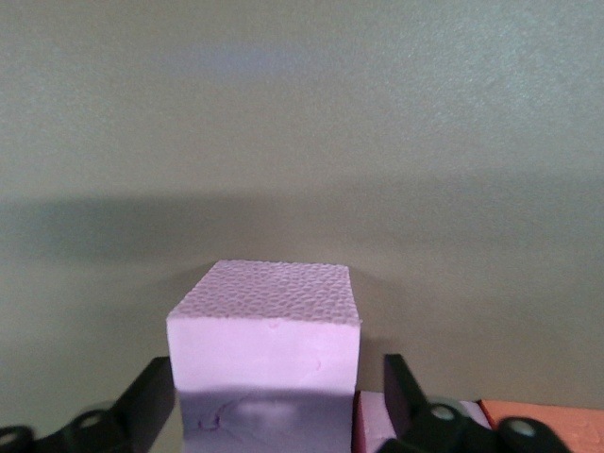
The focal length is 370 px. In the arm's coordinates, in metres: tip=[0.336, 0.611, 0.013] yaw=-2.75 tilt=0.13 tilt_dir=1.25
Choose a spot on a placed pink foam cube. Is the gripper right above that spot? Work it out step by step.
Placed pink foam cube: at (269, 363)
Going straight down, the gripper lands at: (280, 360)
Gap right in the picture: about 0.004 m
Gap up in the picture: about 0.028 m
Picture right, in the arm's axes = (cos(yaw), sin(yaw)) = (cos(-2.75), sin(-2.75)) = (-0.924, -0.382)
Picture up, in the arm's axes = (-sin(yaw), cos(yaw)) = (0.382, -0.924)
Move = gap right * picture right + gap up * picture up = 0.004 * (-0.924, -0.382) + 0.028 * (0.382, -0.924) = (0.007, -0.027) m
Goal = tip + move = (0.336, 0.611) + (0.007, -0.027) = (0.343, 0.584) m
Distance to move = sqrt(0.007^2 + (-0.027)^2) = 0.028 m
Lined up (within 0.02 m)? 0.028 >= 0.02, so no
